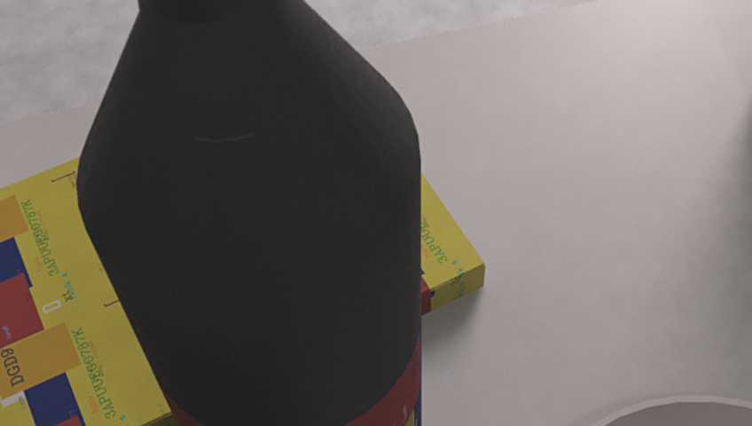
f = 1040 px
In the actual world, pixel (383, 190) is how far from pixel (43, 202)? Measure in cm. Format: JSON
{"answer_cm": 32.7}

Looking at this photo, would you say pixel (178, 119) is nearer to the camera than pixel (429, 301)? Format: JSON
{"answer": true}

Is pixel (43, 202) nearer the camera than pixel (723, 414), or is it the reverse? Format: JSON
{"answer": "pixel (723, 414)"}

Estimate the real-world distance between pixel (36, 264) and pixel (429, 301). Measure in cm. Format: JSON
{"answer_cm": 19.2}

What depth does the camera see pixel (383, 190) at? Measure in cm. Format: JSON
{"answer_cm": 24.6}

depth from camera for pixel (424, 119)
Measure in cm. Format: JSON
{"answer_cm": 57.3}

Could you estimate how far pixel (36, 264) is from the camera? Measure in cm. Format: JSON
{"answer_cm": 50.4}

